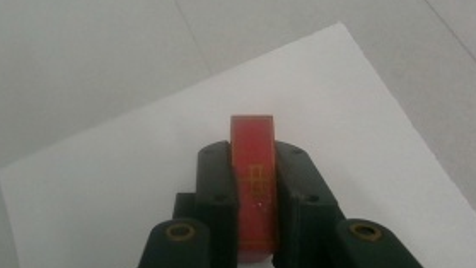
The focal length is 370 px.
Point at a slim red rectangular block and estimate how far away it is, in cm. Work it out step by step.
Location: (253, 174)
Edge pixels: (252, 114), (256, 259)
Size in pixels = √((256 - 252)² + (259 - 114)²) = 145 px
Physical size ≈ 3.7 cm
Depth = focal length · physical size / size in pixels = 370 · 3.7 / 145 = 9.4 cm
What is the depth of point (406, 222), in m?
0.120
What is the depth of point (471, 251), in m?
0.115
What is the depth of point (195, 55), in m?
0.152
